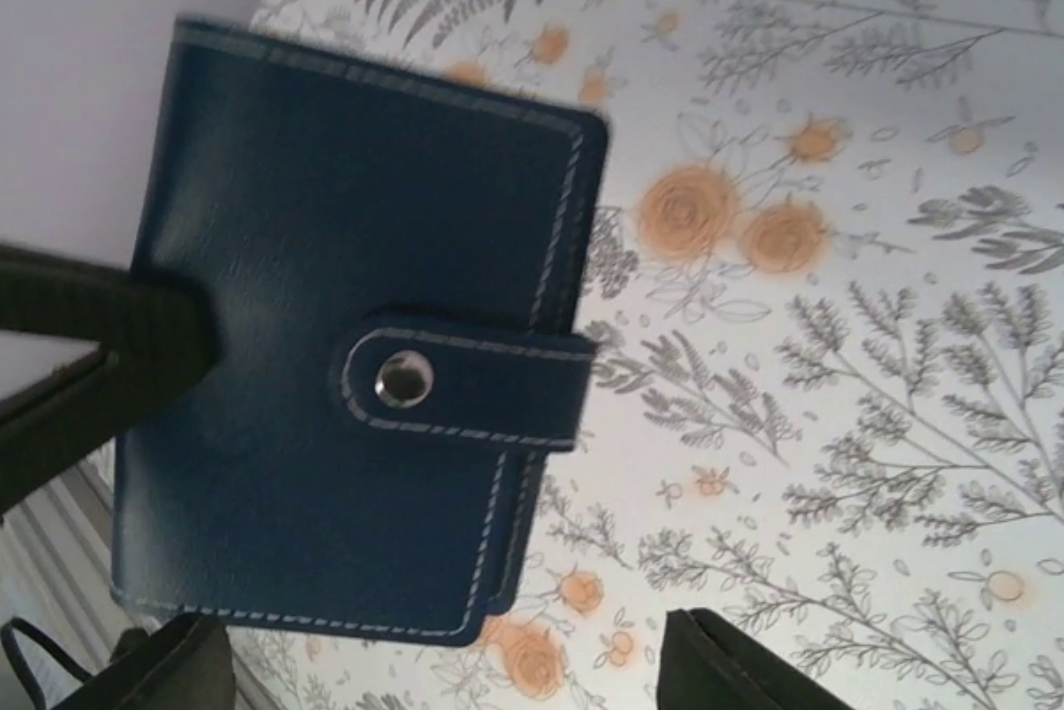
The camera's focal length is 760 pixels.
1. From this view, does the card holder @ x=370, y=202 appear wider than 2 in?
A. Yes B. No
A. Yes
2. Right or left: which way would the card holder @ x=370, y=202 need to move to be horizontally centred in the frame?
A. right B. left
A. right
